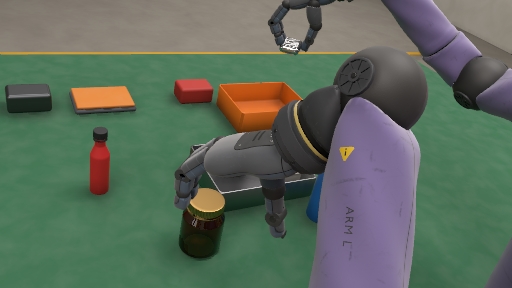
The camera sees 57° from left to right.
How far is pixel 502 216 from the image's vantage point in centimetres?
105.6

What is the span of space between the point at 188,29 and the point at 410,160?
3958 millimetres

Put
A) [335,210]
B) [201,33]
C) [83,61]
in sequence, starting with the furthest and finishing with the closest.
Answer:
[201,33]
[83,61]
[335,210]

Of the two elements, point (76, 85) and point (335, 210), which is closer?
point (335, 210)

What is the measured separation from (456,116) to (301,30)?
3.38 m

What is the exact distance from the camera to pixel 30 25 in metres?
3.50

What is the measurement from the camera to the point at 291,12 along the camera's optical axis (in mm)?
5152

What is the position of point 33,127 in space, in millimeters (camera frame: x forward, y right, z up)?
(990, -472, 35)

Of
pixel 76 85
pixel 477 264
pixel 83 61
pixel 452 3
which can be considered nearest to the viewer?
pixel 477 264

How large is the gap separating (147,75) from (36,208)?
0.59 meters

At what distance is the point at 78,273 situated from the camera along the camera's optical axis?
27.68 inches

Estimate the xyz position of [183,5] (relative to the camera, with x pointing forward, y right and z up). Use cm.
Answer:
(461.3, -71.6, 136.8)

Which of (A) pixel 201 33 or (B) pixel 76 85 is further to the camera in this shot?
(A) pixel 201 33

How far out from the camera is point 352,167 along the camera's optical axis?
0.32 metres

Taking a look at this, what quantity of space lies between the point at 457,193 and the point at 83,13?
3613 mm

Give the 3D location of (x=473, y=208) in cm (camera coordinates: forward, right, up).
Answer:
(106.0, 49.4, -14.6)

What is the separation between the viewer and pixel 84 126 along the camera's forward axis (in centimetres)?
103.0

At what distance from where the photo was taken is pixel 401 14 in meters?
0.80

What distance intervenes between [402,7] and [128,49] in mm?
2986

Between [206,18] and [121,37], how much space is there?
3.390 feet

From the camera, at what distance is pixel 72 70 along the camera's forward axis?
4.053ft

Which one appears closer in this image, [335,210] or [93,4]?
[335,210]

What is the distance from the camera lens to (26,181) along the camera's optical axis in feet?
2.78
